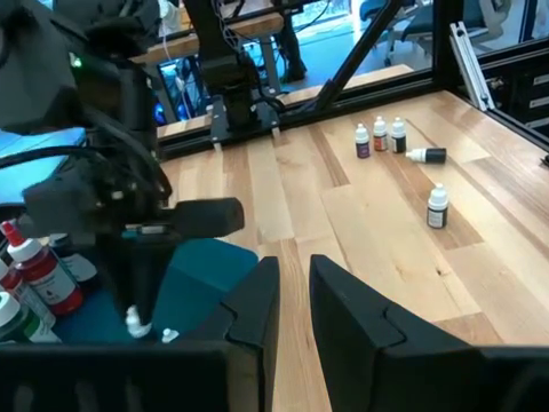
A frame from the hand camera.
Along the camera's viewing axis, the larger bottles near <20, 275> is 36 centimeters out.
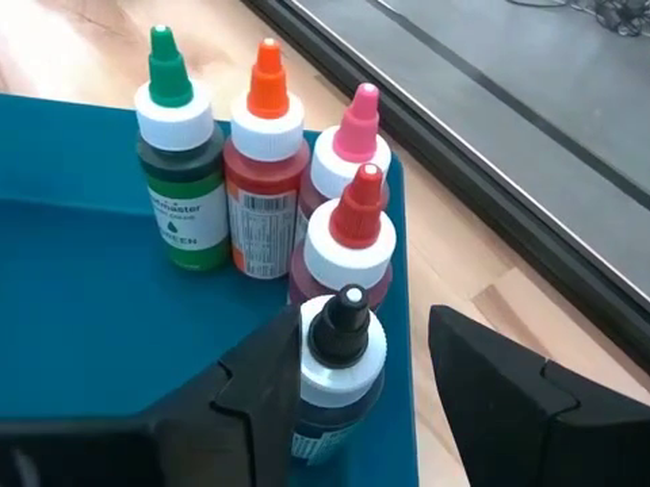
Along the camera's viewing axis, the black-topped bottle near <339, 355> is 10 centimeters out.
